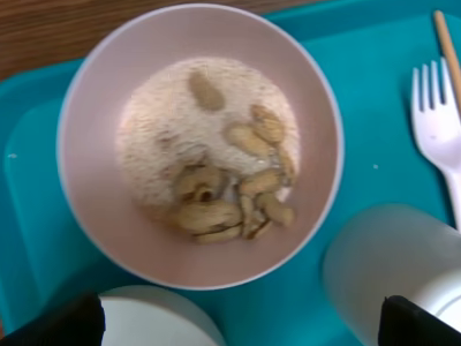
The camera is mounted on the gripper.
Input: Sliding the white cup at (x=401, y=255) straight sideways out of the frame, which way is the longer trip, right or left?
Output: left
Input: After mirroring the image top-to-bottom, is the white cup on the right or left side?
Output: right
